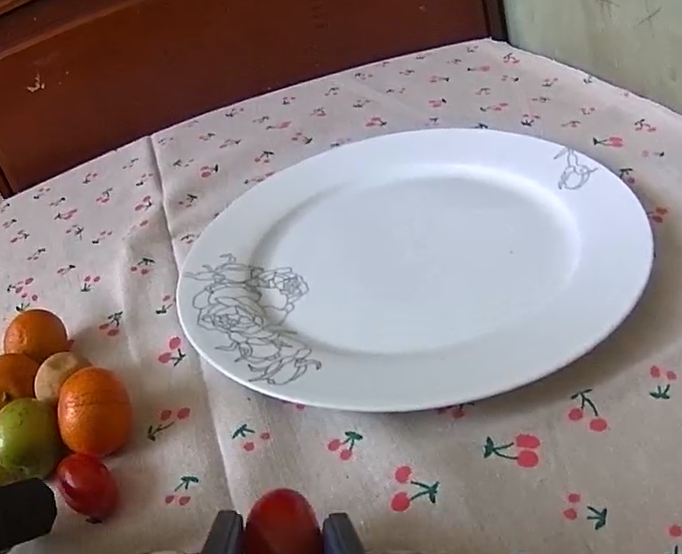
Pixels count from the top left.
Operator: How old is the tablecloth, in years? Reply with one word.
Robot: Unknown
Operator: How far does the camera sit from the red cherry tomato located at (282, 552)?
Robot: About 12.5 cm.
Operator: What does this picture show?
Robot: A gripper holds a small red fruit or tomato near a large white plate on a cherry-patterned tablecloth, with more produce gathered off to the left.
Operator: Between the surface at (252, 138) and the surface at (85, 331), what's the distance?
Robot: Around 18.7 cm.
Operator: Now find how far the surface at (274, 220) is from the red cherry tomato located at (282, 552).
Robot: It's about 21.1 cm.
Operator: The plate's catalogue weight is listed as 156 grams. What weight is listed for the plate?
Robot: 156 grams
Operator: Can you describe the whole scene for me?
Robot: A table is covered with a pale cloth printed with red cherries and green leaves, and a big white plate with grey floral line drawings sits on it. A small pile of orange, green, tan and red produce lies at the left, while a dark gripper at the bottom holds a smooth red item. Behind the table are a reddish-brown wooden surface and a pale greenish wall.
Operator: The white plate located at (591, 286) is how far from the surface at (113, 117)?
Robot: Best guess: 39.6 cm.
